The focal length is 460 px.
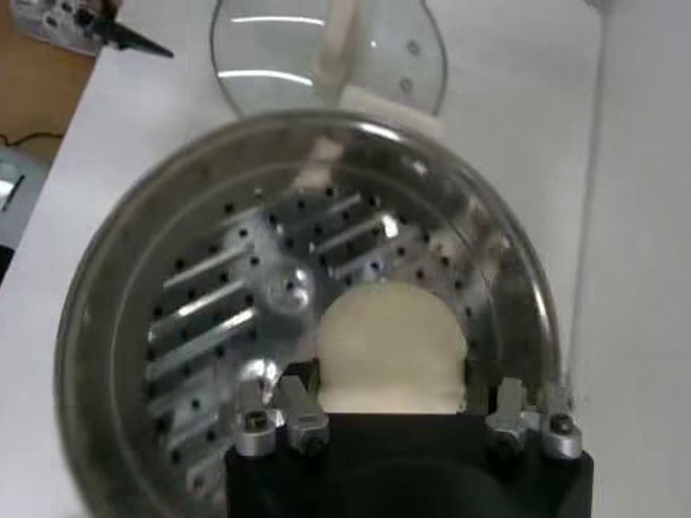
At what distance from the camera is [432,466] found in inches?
5.31

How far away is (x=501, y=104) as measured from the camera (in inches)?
22.91

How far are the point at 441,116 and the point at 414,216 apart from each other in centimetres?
25.0

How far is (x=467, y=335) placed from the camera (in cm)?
34.9

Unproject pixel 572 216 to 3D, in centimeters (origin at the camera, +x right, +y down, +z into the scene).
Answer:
(28.6, -5.4, 56.4)

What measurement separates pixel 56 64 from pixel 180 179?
1.183 m

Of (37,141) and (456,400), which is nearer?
(456,400)

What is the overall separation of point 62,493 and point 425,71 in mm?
582

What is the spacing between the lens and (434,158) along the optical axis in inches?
12.08

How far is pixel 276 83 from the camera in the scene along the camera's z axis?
21.04 inches

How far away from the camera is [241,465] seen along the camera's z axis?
142 mm

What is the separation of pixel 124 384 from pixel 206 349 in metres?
0.054

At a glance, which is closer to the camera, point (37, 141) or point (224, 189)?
point (224, 189)

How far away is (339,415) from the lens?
0.542 ft

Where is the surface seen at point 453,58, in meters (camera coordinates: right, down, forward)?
(0.140, -0.258, 0.585)

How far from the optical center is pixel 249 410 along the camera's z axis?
15.8 centimetres

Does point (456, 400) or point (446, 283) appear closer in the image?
point (456, 400)

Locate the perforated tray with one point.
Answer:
(220, 318)
